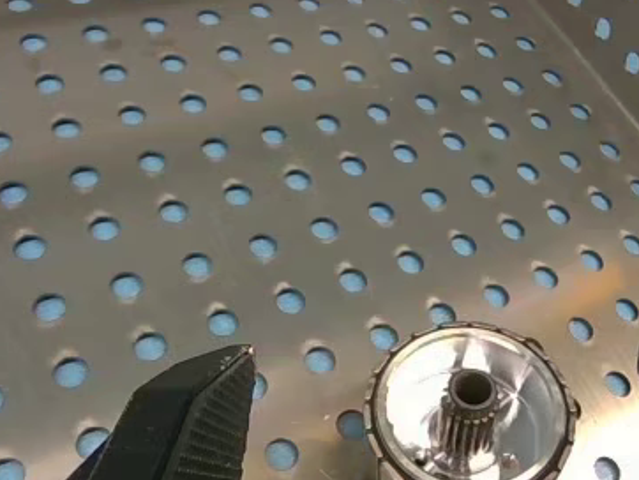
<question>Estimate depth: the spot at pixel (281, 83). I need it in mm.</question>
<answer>230</answer>
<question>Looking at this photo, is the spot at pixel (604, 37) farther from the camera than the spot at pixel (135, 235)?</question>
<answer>Yes</answer>
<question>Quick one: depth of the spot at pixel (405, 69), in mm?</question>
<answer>242</answer>
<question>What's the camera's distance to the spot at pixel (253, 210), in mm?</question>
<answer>202</answer>
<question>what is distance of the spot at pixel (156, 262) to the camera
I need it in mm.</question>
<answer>189</answer>
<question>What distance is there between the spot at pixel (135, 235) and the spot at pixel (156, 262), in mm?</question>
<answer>10</answer>
